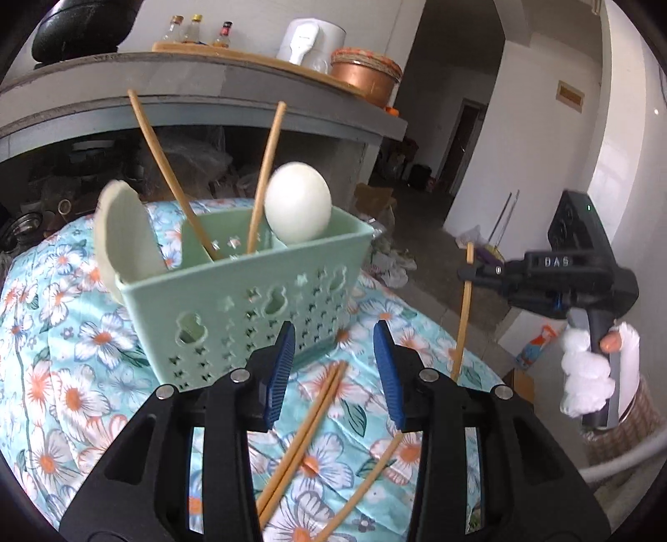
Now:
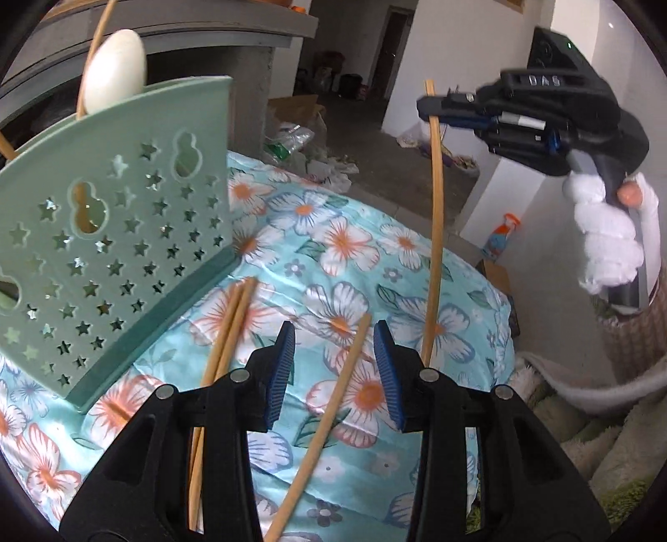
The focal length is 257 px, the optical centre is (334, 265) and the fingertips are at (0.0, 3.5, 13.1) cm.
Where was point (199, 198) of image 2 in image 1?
[333, 304]
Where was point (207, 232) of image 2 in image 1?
[327, 325]
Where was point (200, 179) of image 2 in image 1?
[338, 293]
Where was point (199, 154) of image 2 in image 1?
[343, 278]
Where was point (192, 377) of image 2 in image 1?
[295, 420]
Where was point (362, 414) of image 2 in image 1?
[403, 463]
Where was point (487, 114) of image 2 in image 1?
[509, 283]
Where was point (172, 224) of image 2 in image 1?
[312, 317]
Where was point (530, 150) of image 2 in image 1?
[540, 304]
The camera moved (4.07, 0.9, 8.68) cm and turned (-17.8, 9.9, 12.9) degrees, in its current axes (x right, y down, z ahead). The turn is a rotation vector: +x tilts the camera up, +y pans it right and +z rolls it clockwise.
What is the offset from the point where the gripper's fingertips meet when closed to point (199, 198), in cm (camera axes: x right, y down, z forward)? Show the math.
Same point in image 1: (333, 304)
Lens distortion: too large to triangulate
Depth by eye: about 13.6 cm
Right of the camera: about -8.2 cm
Down from the camera: about -4.0 cm
From the fingertips = (right, down, depth) - fingertips = (-8.2, -4.0, 13.6) - (0.0, 3.5, 13.1) = (-8.2, -7.5, 0.5) cm
Would the fingertips close on that exact spot? no
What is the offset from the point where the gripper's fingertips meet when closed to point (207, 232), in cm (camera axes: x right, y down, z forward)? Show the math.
Same point in image 1: (327, 325)
Lens distortion: too large to triangulate
Depth by eye: about 15.7 cm
Right of the camera: about -8.6 cm
Down from the camera: about -2.2 cm
From the fingertips = (right, down, depth) - fingertips = (-8.6, -2.2, 15.7) - (0.0, 3.5, 13.1) = (-8.6, -5.7, 2.6) cm
Would the fingertips close on that exact spot? no
